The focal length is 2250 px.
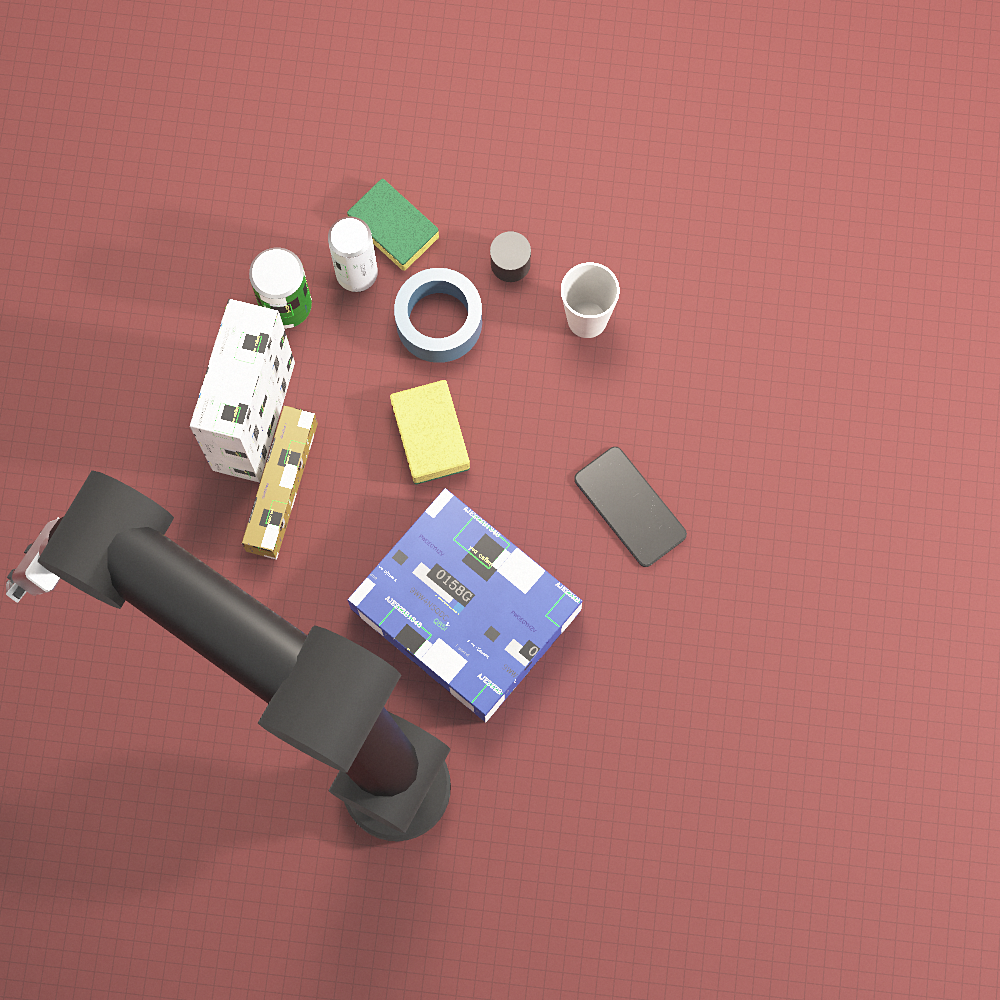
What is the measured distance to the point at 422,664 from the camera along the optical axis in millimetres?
2689

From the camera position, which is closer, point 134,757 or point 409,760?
point 409,760

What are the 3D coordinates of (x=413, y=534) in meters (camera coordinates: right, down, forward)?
(-0.104, 0.041, 2.711)

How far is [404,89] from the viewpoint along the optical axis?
291.9 cm

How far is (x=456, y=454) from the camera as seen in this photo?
2762 millimetres

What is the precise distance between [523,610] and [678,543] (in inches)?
8.67

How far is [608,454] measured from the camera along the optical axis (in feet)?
9.155

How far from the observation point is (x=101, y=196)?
9.468ft

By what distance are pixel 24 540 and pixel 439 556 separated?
519mm

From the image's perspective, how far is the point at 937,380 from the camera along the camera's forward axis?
2.819 m

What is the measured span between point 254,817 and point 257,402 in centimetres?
49.6

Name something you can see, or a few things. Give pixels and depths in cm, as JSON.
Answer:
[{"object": "sponge", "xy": [395, 224], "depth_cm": 284.4}, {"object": "box", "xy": [280, 482], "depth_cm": 274.4}]

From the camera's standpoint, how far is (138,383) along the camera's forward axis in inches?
111.23

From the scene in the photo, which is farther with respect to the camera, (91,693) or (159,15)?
(159,15)

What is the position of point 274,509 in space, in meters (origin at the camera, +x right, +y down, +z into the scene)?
(-0.274, 0.012, 2.736)

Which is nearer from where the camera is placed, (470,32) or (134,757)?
(134,757)

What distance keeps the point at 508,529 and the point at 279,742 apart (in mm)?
381

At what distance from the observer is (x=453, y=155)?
114.03 inches
